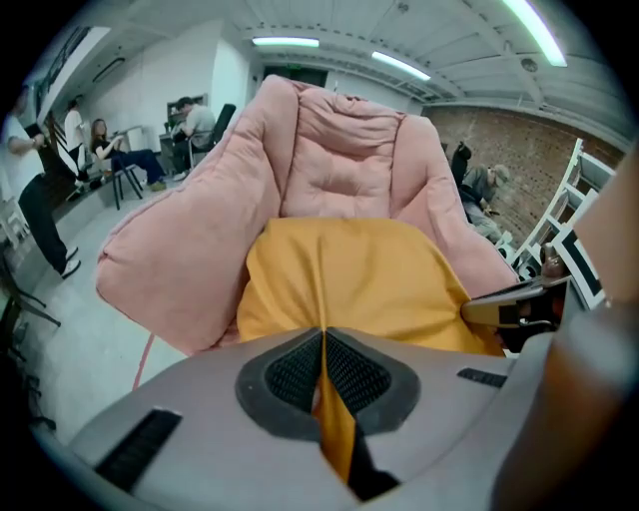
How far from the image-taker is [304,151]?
408 mm

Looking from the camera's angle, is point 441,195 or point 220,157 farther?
point 441,195

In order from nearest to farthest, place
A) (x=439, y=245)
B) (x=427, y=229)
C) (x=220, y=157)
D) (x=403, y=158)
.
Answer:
(x=220, y=157) → (x=439, y=245) → (x=427, y=229) → (x=403, y=158)

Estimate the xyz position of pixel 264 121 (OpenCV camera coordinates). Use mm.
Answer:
(-147, -332, 289)

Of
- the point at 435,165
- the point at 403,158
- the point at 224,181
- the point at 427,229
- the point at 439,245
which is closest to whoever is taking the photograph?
the point at 224,181

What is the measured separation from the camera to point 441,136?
2.577 m

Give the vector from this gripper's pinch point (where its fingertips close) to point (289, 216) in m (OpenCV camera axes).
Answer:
(-0.104, -0.161, 0.303)

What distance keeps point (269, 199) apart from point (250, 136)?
16.2cm

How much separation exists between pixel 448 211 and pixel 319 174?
37.3 centimetres

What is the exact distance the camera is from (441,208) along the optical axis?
308 millimetres

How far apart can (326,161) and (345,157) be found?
0.237ft

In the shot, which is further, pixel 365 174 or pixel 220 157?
pixel 365 174

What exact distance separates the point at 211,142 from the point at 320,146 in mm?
1886

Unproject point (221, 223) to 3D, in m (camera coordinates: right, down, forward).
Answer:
(-0.129, -0.039, 0.168)

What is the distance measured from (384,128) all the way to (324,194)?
331 mm

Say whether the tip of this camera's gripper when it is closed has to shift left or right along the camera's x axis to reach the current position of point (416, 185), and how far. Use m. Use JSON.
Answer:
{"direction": "right", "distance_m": 0.279}

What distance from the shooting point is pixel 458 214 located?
29.5cm

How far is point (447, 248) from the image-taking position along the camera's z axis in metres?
0.257

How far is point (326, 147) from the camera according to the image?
0.428 meters

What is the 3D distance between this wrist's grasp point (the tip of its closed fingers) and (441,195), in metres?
0.432

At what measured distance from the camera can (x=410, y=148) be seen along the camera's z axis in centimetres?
39.6

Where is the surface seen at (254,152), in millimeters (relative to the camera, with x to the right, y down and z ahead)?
(-151, -224, 277)

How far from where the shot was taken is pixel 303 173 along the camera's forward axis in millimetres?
415

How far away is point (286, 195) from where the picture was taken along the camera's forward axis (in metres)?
0.408

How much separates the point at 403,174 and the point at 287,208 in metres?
0.384

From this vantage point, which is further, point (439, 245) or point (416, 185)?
point (416, 185)
